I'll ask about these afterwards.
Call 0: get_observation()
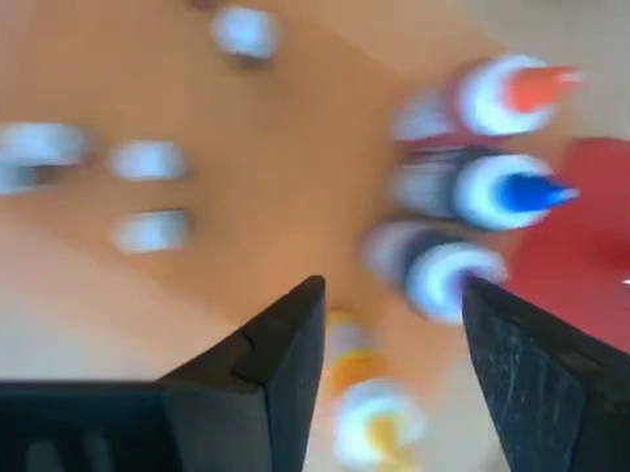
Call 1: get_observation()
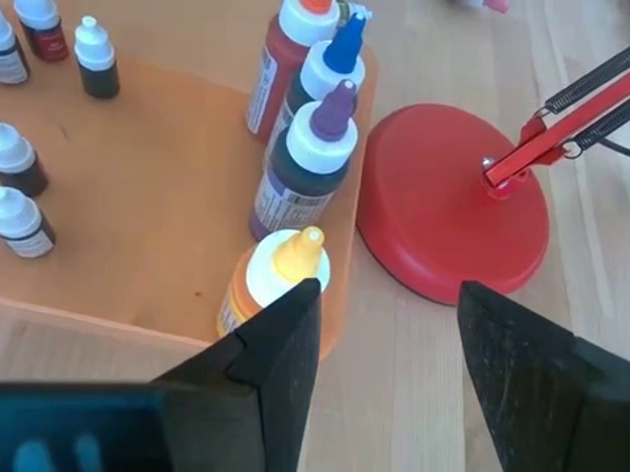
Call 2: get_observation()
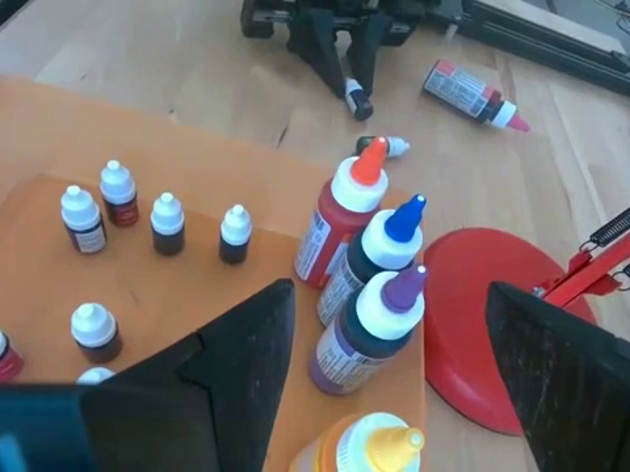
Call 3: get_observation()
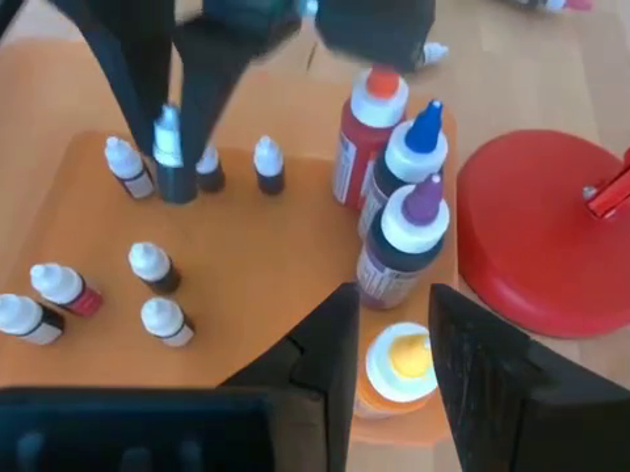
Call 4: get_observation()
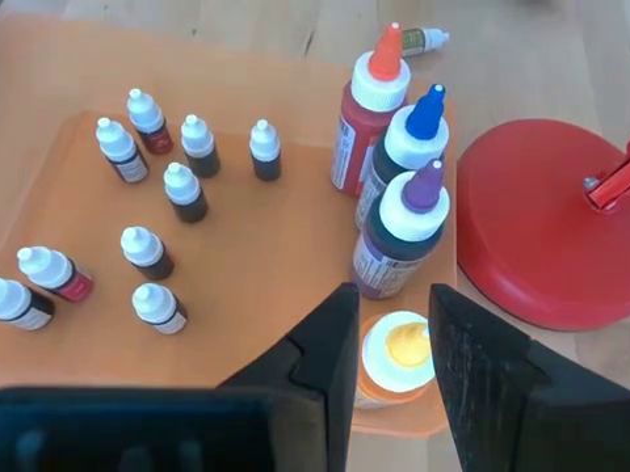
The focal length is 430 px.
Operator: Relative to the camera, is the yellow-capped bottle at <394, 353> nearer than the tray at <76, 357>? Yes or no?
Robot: Yes.
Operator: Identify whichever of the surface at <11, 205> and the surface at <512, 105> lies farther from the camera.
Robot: Farther: the surface at <512, 105>
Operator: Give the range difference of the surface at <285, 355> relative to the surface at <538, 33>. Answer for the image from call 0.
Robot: Depth difference is -0.166 meters.
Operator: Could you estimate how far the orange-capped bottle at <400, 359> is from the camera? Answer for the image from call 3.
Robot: Maybe 0.145 meters.
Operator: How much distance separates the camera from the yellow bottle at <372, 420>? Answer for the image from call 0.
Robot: Maybe 0.151 meters.
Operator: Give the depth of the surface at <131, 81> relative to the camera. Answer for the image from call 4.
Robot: 0.279 meters or so.
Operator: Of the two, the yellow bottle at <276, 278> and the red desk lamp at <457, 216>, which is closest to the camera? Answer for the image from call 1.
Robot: The yellow bottle, I think.
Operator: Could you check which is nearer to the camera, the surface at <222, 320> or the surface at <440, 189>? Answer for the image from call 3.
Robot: The surface at <440, 189> is nearer the lens.
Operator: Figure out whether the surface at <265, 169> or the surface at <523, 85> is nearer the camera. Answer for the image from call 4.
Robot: The surface at <265, 169> is nearer the lens.
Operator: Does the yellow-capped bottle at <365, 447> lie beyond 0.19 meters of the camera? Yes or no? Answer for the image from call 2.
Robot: No.
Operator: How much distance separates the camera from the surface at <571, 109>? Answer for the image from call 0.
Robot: Its depth is about 0.246 meters.
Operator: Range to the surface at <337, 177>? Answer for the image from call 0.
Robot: About 0.232 meters.
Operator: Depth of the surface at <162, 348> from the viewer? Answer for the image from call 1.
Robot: It's about 0.214 meters away.
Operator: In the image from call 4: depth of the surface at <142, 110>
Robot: Its depth is about 0.250 meters.
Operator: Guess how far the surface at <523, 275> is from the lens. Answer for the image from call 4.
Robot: I'd estimate 0.238 meters.
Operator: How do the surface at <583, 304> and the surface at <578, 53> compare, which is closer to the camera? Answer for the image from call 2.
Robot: Closer: the surface at <583, 304>
